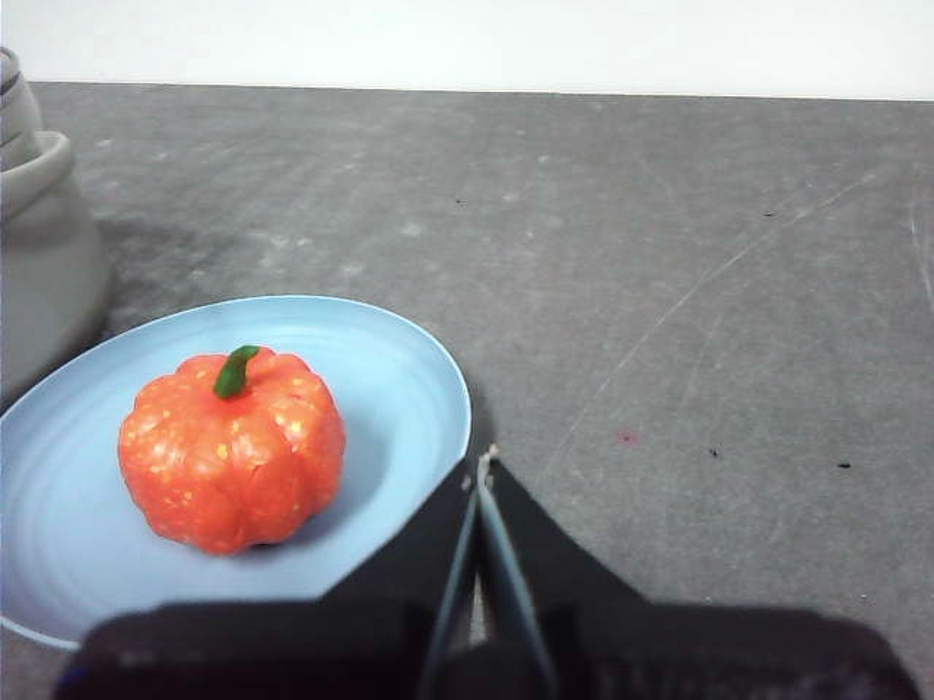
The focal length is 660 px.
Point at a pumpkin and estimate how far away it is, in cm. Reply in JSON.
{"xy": [231, 441], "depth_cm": 22.5}
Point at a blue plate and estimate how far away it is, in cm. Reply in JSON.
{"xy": [85, 560], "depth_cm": 25.1}
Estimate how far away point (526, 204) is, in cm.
49.8
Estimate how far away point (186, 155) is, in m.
0.601
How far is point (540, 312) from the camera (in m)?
0.381
